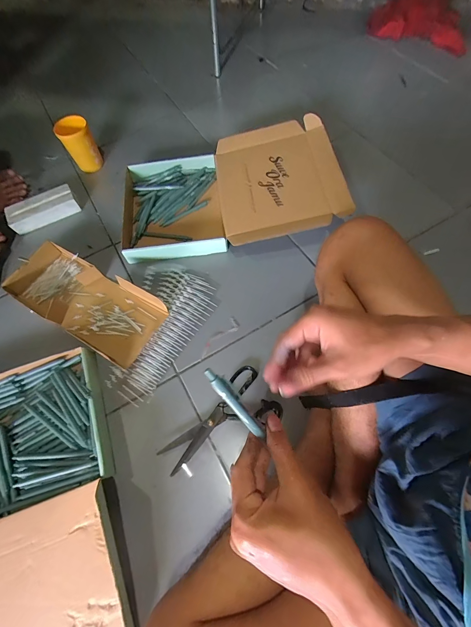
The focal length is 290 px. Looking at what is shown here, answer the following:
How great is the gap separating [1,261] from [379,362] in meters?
0.891

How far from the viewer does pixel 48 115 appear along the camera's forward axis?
1055 mm

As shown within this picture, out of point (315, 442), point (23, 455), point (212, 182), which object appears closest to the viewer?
point (315, 442)

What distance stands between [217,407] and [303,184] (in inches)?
21.37

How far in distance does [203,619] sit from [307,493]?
0.232m

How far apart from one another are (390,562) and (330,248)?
0.417 meters

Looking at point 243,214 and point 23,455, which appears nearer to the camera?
point 23,455

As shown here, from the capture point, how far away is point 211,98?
138.5cm

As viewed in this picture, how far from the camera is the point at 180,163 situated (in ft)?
2.709

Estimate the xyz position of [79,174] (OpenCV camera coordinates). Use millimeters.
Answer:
(-470, -420, 883)

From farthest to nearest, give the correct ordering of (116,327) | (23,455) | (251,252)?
(251,252)
(116,327)
(23,455)

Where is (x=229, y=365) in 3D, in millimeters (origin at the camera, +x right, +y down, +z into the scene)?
(-14, 111, 626)

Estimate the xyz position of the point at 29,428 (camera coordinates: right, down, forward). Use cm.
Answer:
(-39.4, 22.0, 55.9)

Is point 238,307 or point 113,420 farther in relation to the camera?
point 238,307

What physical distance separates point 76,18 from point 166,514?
2.047 meters

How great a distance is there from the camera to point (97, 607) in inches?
17.75

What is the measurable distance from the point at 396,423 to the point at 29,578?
1.993 feet

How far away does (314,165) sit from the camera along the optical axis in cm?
69.7

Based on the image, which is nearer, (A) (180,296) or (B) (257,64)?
(A) (180,296)

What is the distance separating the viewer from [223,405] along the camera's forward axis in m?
0.573

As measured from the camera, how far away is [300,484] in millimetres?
233

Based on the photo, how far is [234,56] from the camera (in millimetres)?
1125

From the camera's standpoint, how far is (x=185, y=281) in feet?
2.328
